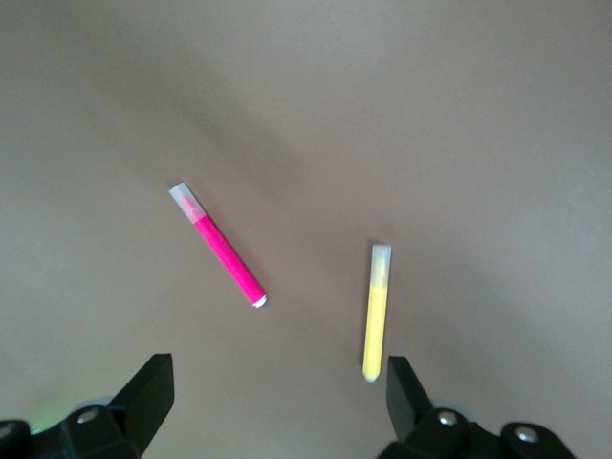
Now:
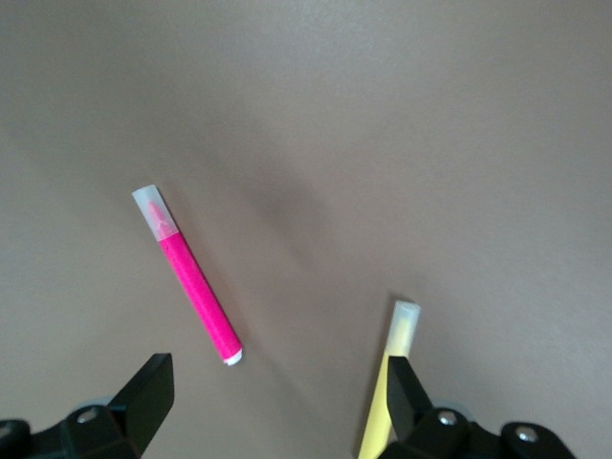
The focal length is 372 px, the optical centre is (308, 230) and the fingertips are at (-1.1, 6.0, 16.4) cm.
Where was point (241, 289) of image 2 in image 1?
[258, 250]
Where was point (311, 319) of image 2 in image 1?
[312, 266]
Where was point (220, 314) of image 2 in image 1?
[246, 271]
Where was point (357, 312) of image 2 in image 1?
[345, 256]
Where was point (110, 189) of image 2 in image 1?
[150, 191]
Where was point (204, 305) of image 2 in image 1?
[233, 266]
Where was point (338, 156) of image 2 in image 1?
[318, 138]
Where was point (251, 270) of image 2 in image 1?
[264, 235]
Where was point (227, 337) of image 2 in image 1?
[253, 287]
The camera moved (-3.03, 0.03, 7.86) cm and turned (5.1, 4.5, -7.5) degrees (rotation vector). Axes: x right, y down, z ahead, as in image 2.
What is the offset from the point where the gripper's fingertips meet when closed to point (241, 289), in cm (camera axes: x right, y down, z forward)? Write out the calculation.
In image 1: (258, 250)
Lens distortion: small
With the camera's turn undone = (258, 250) rotated by (-5.1, -4.5, 7.5) degrees = (223, 275)
Parallax in x = 223 - 241 = -18 px
Pixels from centre = 223 - 308 = -85 px
Depth = (focal length * move right - pixels from centre * move ahead) / parallax = (372 * (-3.03) - (-85) * 7.86) / (-18) = (-1127.16 - (-668.1)) / (-18) = -459.06 / (-18) = 25.5 cm
Right of the camera = (x - centre x) * depth / focal length = (241 - 308) * 25.5 / 372 = -4.6 cm
Down from the camera = (y - centre y) * depth / focal length = (289 - 230) * 25.5 / 372 = 4.0 cm
Offset = (right, down, depth) - fingertips = (-4.6, 4.0, 25.5) - (-1.1, 6.0, 16.4) = (-3.5, -2.0, 9.1) cm
Would the fingertips close on that exact spot? no
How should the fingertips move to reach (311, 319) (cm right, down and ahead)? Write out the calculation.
In image 1: (312, 266)
Lens distortion: small
With the camera's turn undone = (312, 266) rotated by (-5.1, -4.5, 7.5) degrees = (276, 298)
Parallax in x = 276 - 311 = -35 px
Pixels from centre = 276 - 308 = -32 px
Depth = (focal length * move right - pixels from centre * move ahead) / parallax = (372 * (-3.03) - (-32) * 7.86) / (-35) = (-1127.16 - (-251.52)) / (-35) = -875.64 / (-35) = 25.0 cm
Right of the camera = (x - centre x) * depth / focal length = (311 - 308) * 25.0 / 372 = 0.2 cm
Down from the camera = (y - centre y) * depth / focal length = (319 - 230) * 25.0 / 372 = 6.0 cm
Offset = (right, down, depth) - fingertips = (0.2, 6.0, 25.0) - (-1.1, 6.0, 16.4) = (1.3, 0.0, 8.6) cm
Would the fingertips close on that exact spot? no
